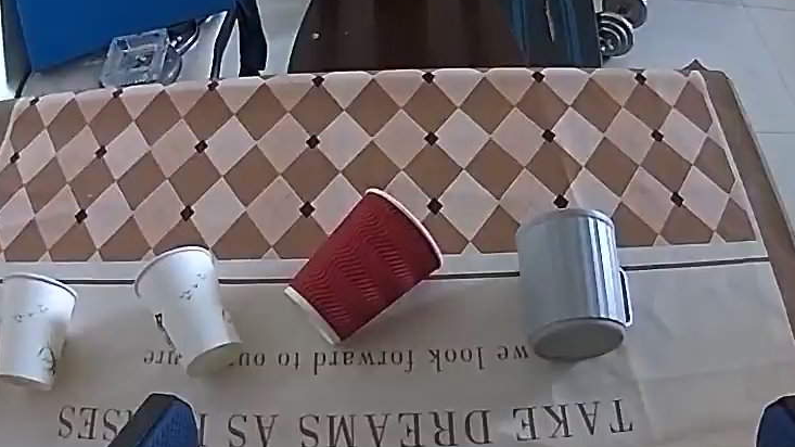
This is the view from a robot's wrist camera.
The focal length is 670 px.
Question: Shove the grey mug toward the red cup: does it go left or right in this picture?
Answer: left

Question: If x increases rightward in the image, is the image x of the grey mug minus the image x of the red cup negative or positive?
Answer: positive

